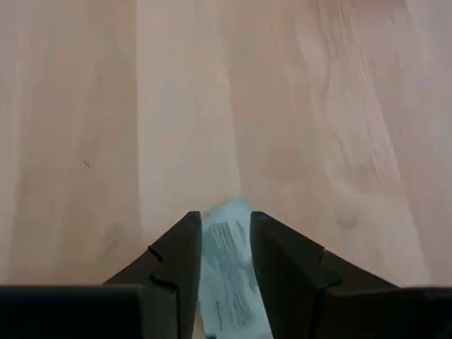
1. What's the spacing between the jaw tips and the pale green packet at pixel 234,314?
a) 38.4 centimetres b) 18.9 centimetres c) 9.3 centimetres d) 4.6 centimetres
d) 4.6 centimetres
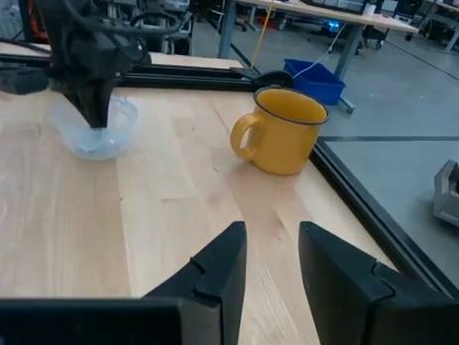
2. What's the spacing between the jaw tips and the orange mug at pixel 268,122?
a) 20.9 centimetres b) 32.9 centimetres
b) 32.9 centimetres
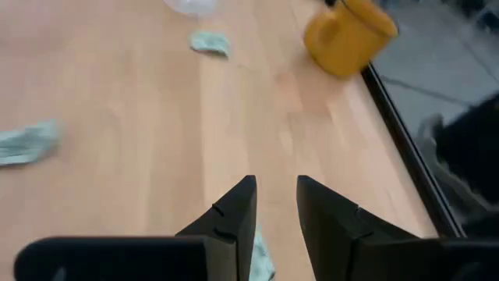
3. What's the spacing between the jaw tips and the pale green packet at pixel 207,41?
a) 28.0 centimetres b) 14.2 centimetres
a) 28.0 centimetres
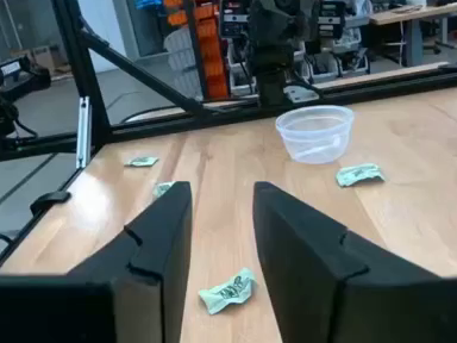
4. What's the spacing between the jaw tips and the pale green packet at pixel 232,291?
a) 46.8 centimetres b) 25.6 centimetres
b) 25.6 centimetres
